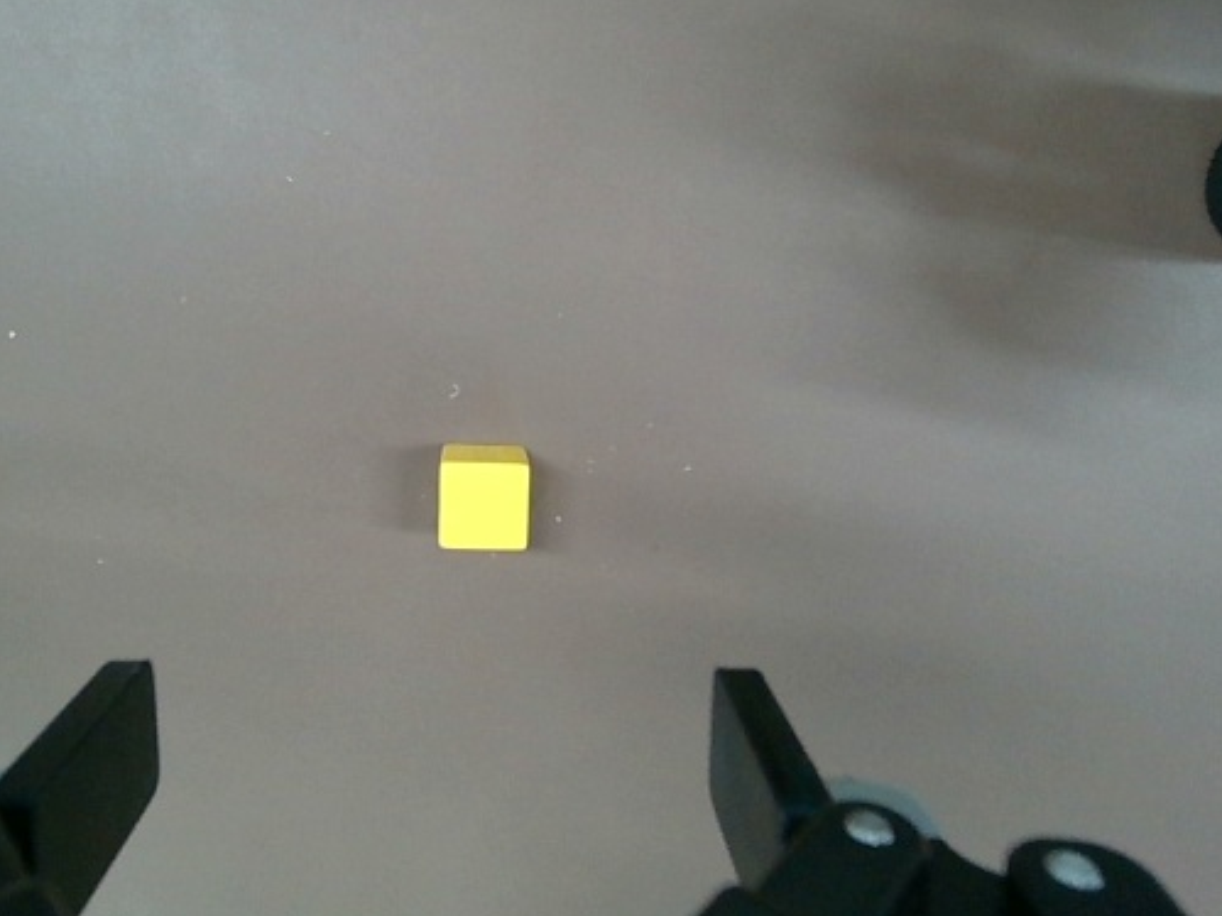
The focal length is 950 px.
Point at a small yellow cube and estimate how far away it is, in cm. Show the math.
Position in the image: (483, 498)
Edges: (437, 498), (532, 498)
Span in pixels = 532 - 437 = 95 px
Actual span ≈ 5.3 cm
Depth = focal length × actual span / span in pixels = 950 × 5.3 / 95 = 53.0 cm
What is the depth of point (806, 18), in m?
0.55
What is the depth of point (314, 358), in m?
0.57
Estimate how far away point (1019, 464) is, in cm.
57.5
